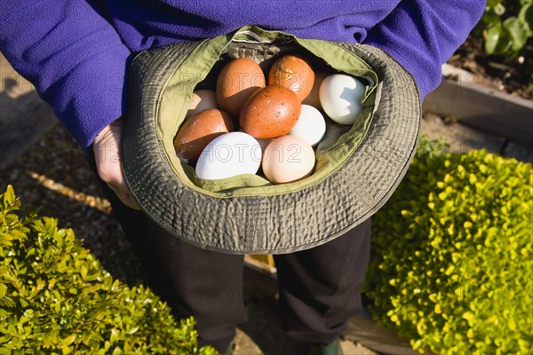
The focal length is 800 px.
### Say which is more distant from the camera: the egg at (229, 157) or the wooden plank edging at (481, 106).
The wooden plank edging.

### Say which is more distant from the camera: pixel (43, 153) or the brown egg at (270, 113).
Pixel (43, 153).

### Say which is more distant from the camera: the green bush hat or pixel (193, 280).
Pixel (193, 280).

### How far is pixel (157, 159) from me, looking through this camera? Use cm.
73.2cm.

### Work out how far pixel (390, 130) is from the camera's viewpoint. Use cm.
74.9cm.

